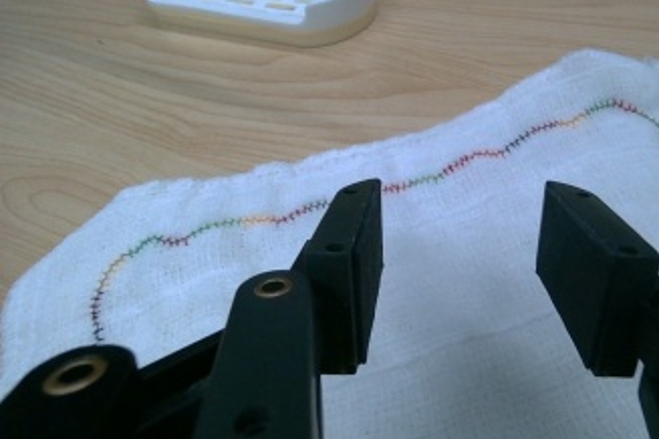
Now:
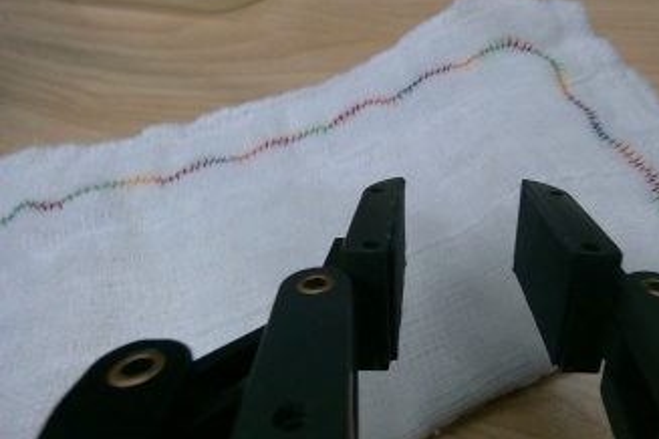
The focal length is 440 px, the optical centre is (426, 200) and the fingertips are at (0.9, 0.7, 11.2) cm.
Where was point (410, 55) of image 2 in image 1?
[515, 108]
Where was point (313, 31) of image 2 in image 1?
[406, 73]
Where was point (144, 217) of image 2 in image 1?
[264, 258]
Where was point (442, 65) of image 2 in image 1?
[548, 121]
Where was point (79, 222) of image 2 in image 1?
[206, 260]
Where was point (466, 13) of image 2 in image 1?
[573, 71]
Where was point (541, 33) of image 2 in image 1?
[646, 96]
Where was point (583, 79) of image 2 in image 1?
out of view
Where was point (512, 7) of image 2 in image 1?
[619, 68]
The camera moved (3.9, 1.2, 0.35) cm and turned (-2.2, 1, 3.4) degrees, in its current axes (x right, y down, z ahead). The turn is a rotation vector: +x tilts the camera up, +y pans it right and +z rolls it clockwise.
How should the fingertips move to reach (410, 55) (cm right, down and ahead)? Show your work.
Match in image 1: (515, 108)
Lens distortion: small
Corrected for the turn = (515, 108) rotated by (2.2, -1, -3.4) degrees = (502, 86)
Shift in x = 502 - 410 = 92 px
Pixels from centre = 502 - 426 = 76 px
Depth = (focal length · move right - pixels from centre · move ahead) / shift = (440 · 3.9 - 76 · 0.35) / 92 = (1716 - 26.6) / 92 = 1689.4 / 92 = 18.4 cm
Right of the camera = (x - centre x) · depth / focal length = (410 - 426) · 18.4 / 440 = -0.7 cm
Down from the camera = (y - centre y) · depth / focal length = (55 - 200) · 18.4 / 440 = -6.1 cm
Offset = (right, down, depth) - fingertips = (-0.7, -6.1, 18.4) - (0.9, 0.7, 11.2) = (-1.6, -6.8, 7.2) cm
Between the fingers? no
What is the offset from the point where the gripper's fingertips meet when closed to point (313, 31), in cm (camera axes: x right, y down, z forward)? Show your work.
Match in image 1: (406, 73)
Lens distortion: small
Corrected for the turn = (406, 73) rotated by (2.2, -1, -3.4) degrees = (390, 56)
Shift in x = 390 - 313 = 77 px
Pixels from centre = 390 - 426 = -36 px
Depth = (focal length · move right - pixels from centre · move ahead) / shift = (440 · 3.9 - (-36) · 0.35) / 77 = (1716 - (-12.6)) / 77 = 1728.6 / 77 = 22.4 cm
Right of the camera ≈ -5.8 cm
Down from the camera ≈ -8.8 cm
Offset = (right, down, depth) - fingertips = (-5.8, -8.8, 22.4) - (0.9, 0.7, 11.2) = (-6.7, -9.5, 11.2) cm
Between the fingers? no
